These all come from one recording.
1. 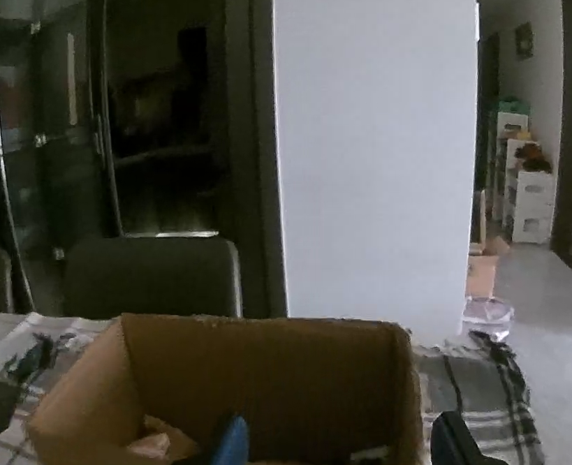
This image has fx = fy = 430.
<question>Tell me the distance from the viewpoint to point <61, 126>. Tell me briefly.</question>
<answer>Roughly 5.2 ft.</answer>
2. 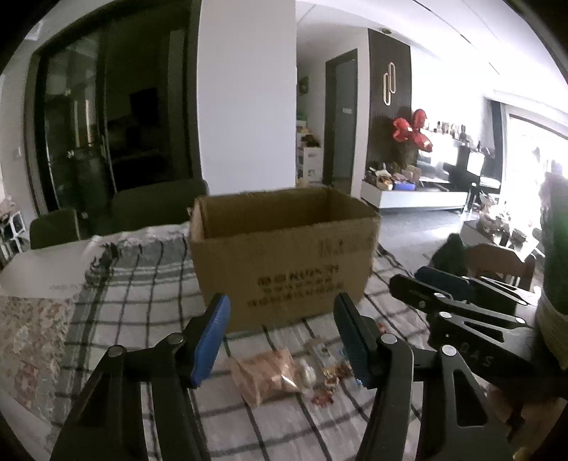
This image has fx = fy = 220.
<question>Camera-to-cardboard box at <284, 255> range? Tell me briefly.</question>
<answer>0.8 ft from the camera.</answer>
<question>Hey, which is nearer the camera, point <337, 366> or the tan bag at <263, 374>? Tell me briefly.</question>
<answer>Going with the tan bag at <263, 374>.</answer>
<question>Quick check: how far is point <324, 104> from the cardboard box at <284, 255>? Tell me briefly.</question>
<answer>Somewhere around 11.6 ft.</answer>
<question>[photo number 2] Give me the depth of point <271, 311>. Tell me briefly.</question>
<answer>The camera is 0.9 ft from point <271, 311>.</answer>
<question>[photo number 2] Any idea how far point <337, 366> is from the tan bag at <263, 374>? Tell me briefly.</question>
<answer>Somewhere around 0.3 ft.</answer>
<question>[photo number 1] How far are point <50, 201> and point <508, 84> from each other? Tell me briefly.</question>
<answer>My estimate is 13.8 ft.</answer>
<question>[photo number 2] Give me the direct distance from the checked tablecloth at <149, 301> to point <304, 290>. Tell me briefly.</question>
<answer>~0.9 ft</answer>
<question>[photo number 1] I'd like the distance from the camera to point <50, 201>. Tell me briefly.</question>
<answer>Approximately 5.6 ft.</answer>
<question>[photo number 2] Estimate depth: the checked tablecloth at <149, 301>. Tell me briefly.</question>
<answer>1.1 ft, roughly.</answer>
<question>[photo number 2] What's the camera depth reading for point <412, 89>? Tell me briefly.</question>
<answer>Point <412, 89> sits about 6.1 ft away.</answer>
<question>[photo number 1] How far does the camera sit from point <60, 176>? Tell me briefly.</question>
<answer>5.4 ft or so.</answer>
